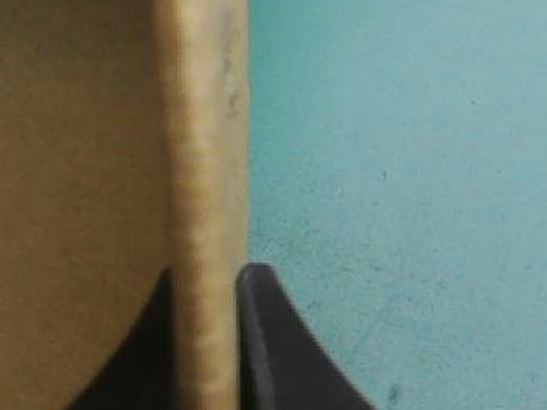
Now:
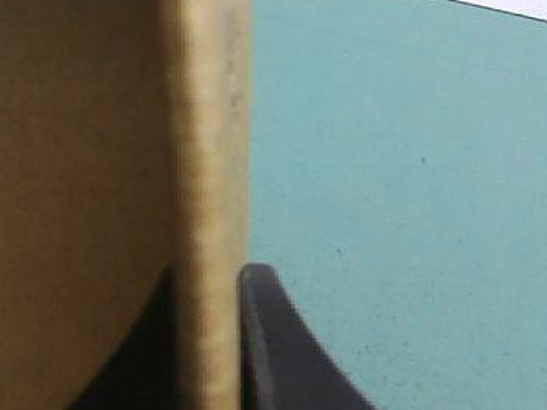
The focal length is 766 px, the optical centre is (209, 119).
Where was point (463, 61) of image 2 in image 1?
[516, 18]
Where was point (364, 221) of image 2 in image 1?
[403, 149]
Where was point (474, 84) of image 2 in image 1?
[524, 38]
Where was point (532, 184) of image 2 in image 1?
out of view
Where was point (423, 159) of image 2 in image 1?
[465, 100]
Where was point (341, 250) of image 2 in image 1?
[379, 171]
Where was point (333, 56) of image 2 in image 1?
[392, 13]
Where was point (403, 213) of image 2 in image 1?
[439, 144]
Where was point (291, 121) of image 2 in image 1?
[347, 66]
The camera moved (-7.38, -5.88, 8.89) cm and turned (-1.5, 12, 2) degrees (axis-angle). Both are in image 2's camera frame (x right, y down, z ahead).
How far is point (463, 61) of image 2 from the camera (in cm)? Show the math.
Match in image 1: (516, 18)
Lens distortion: small
With the camera's turn undone = (516, 18) rotated by (1.5, -12, -2) degrees = (339, -4)
Parallax in x = 339 − 463 = -124 px
Pixels from centre = 339 − 209 = 130 px
Depth = (focal length × move right − pixels from centre × move ahead) / parallax = (766 × (-7.38) − 130 × 8.89) / (-124) = (-5653.08 − 1155.7) / (-124) = -6808.78 / (-124) = 54.9 cm
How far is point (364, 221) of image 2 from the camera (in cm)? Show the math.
Match in image 1: (403, 149)
Lens distortion: small
With the camera's turn undone = (403, 149) rotated by (1.5, -12, -2) degrees = (239, 124)
Parallax in x = 239 − 364 = -125 px
Pixels from centre = 239 − 209 = 30 px
Depth = (focal length × move right − pixels from centre × move ahead) / parallax = (766 × (-7.38) − 30 × 8.89) / (-125) = (-5653.08 − 266.7) / (-125) = -5919.78 / (-125) = 47.4 cm
